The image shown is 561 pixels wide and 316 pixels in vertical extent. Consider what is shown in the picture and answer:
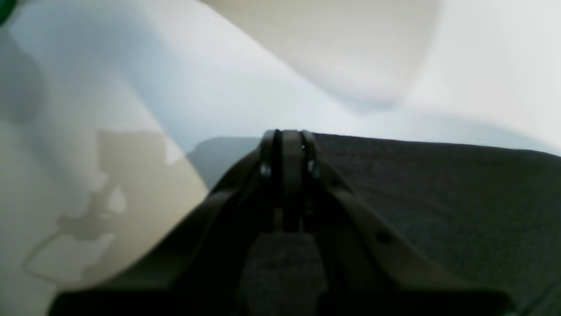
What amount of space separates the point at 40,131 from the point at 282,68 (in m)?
0.205

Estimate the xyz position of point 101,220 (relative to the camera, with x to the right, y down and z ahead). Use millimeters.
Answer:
(-153, 50, 197)

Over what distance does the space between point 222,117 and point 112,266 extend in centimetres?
15.8

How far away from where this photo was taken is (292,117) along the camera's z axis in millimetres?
196

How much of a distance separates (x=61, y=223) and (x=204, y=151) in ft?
0.448

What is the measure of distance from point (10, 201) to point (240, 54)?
0.754 feet

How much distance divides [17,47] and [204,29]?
153mm

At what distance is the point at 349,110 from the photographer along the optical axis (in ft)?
0.648

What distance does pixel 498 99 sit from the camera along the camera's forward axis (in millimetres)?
196

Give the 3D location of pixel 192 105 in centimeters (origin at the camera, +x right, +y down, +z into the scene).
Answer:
(-7.5, -4.4, 19.3)

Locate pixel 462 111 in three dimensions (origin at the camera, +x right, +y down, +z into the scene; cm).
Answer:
(14.9, -4.1, 19.9)

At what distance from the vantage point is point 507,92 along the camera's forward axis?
0.642ft

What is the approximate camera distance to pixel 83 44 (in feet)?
0.615

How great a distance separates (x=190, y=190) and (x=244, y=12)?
14.9 centimetres

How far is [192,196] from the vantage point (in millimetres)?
195

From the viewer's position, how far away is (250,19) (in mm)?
188

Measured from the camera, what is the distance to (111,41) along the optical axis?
0.612 feet

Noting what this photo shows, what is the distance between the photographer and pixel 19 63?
18.9 cm
